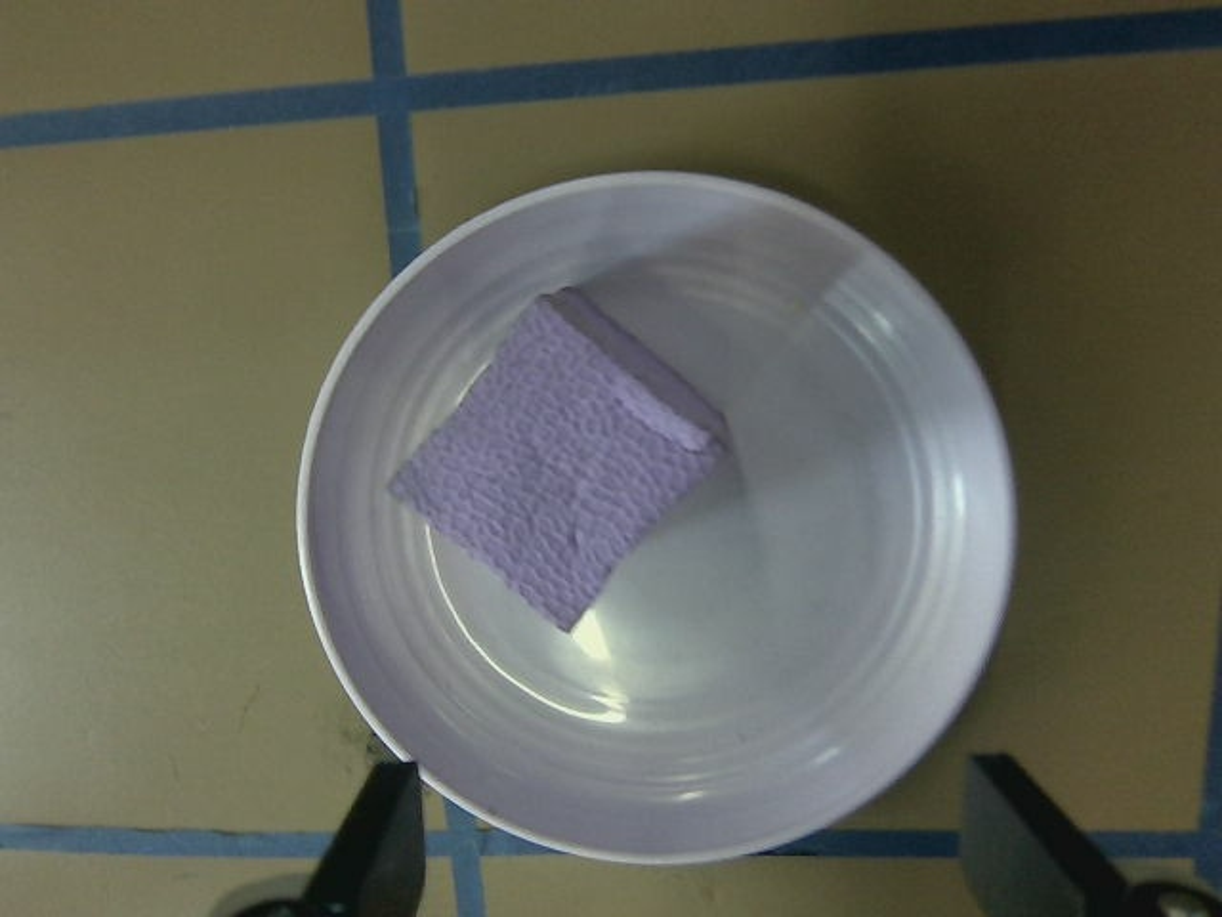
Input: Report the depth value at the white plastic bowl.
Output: The estimated depth of the white plastic bowl from the camera is 267 millimetres.
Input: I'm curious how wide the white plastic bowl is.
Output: The white plastic bowl is approximately 197 millimetres in width.
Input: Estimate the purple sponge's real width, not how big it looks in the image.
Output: The purple sponge is approximately 63 millimetres in width.
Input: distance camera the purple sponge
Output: In this image, the depth of the purple sponge is roughly 243 millimetres.
